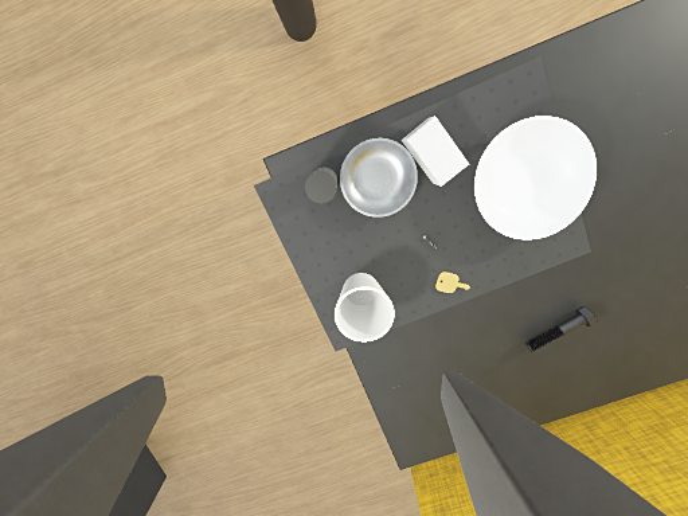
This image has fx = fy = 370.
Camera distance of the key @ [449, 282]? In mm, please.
495 millimetres.

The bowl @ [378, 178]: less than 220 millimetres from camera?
No.

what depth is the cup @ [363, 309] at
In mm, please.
492 millimetres.

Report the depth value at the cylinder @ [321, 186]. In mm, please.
376 millimetres.

